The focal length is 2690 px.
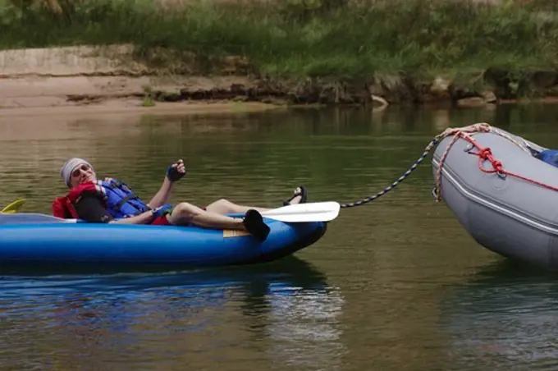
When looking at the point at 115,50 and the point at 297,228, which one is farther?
the point at 115,50

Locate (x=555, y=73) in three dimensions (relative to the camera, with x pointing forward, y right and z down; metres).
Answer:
(68.75, 7.07, -2.86)

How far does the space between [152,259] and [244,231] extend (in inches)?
27.7

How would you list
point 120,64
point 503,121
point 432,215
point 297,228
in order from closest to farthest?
1. point 297,228
2. point 432,215
3. point 503,121
4. point 120,64

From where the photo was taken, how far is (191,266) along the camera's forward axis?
63.0ft

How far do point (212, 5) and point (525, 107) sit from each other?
9562mm

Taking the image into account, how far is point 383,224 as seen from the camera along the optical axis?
23.9 metres

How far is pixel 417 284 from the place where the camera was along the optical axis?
60.2 ft

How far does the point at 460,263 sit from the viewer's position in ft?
65.2

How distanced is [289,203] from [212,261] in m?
1.08

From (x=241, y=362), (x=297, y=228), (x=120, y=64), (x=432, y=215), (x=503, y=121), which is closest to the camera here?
(x=241, y=362)

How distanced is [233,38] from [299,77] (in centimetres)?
214

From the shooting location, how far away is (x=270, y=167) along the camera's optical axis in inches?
1359

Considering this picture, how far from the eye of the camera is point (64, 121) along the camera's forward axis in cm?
5337

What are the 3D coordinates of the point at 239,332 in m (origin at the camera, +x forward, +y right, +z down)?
(15.60, -0.23, 0.85)

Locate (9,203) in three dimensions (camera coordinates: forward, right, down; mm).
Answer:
(27781, -2782, 182)

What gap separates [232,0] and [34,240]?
51270 millimetres

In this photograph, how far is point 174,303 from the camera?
56.8ft

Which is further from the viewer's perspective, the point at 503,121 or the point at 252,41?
the point at 252,41

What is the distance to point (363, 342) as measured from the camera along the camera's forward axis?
1498 centimetres

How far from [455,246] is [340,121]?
32470mm

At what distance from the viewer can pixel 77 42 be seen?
62.3 meters

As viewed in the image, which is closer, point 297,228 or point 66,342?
point 66,342
